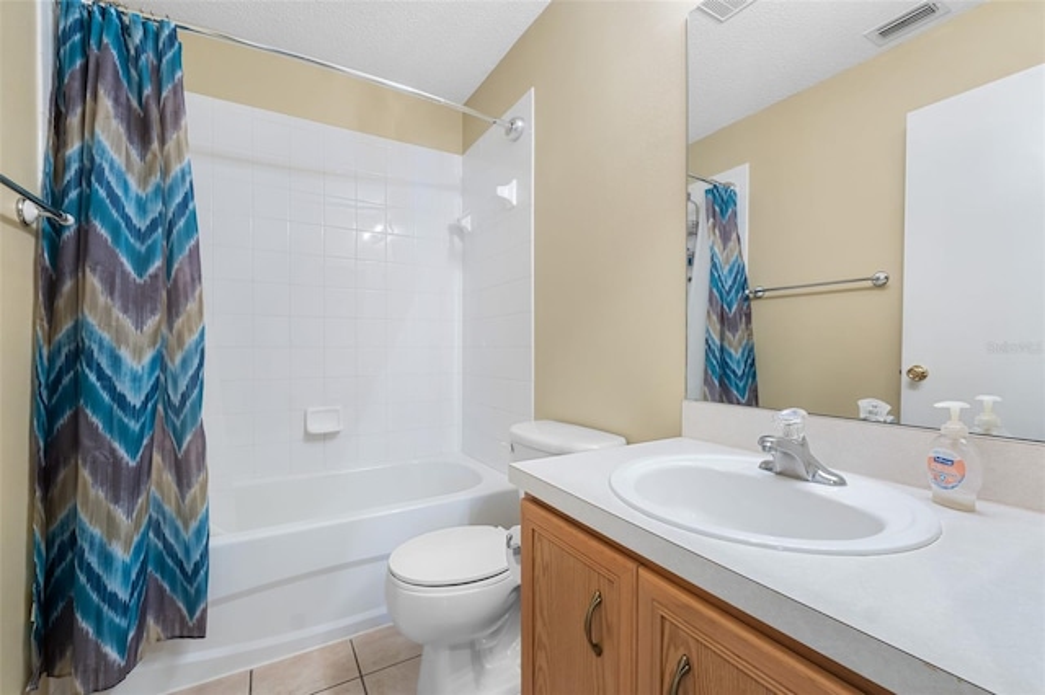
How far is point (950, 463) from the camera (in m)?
0.650
